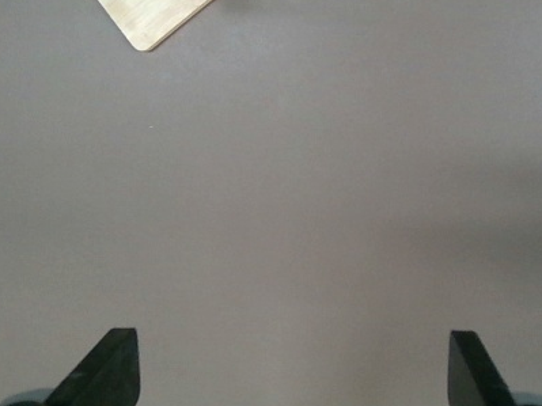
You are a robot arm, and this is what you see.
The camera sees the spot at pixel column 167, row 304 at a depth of 28.0 in.
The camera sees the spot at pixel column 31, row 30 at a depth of 26.3 in.
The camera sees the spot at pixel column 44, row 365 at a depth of 29.9 in.
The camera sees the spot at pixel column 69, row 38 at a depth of 26.0 in.
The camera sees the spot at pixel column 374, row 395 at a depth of 27.1 in.
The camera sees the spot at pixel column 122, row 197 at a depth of 27.2 in.
